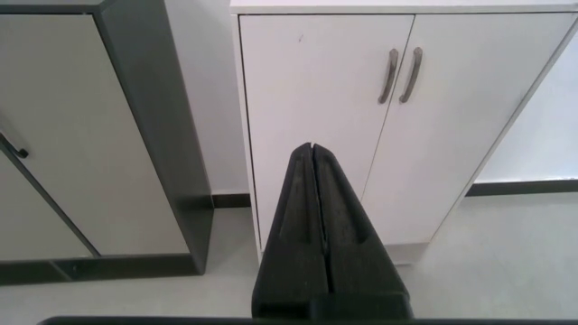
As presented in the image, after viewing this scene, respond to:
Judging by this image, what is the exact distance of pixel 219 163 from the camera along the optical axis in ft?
2.846

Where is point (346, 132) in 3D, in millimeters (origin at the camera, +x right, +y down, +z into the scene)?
(97, -59, 499)

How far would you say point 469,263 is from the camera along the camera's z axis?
0.866m

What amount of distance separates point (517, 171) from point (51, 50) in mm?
1258

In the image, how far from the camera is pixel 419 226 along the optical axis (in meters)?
0.720

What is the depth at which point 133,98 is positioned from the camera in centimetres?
43.6

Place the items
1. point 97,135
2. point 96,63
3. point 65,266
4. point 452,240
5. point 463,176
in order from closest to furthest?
point 96,63, point 97,135, point 463,176, point 65,266, point 452,240

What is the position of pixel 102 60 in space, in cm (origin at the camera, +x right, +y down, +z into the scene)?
(-25.0, -14.2, 39.1)

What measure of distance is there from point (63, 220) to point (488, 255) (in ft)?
3.666

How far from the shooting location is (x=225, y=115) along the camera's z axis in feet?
2.479

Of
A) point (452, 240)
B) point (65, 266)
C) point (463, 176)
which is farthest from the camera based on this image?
point (452, 240)

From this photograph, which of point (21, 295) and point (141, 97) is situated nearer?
point (141, 97)

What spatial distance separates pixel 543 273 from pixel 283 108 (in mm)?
939

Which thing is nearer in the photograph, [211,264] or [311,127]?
[311,127]

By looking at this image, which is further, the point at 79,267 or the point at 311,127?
the point at 79,267

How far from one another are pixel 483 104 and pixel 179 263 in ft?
2.475

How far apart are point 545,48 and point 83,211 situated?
33.44 inches

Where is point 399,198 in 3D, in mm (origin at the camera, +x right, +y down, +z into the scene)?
(239, 67, 635)

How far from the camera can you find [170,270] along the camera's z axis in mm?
786

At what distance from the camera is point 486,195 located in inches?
40.29

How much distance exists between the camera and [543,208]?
3.281ft

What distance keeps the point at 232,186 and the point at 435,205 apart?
1.900 feet

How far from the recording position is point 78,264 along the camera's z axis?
2.546ft
